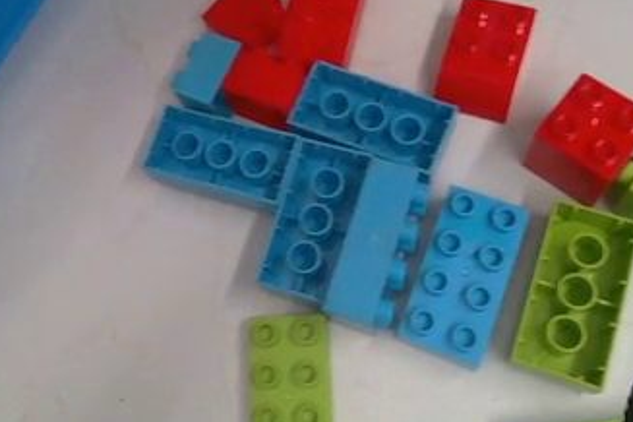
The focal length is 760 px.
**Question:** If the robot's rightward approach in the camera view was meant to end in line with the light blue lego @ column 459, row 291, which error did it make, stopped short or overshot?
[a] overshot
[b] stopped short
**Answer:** [b]

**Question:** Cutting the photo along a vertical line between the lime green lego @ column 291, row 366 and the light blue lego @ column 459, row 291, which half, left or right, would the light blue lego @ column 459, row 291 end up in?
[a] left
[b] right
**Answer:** [b]

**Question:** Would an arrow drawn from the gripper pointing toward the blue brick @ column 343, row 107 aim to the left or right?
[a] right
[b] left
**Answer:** [a]

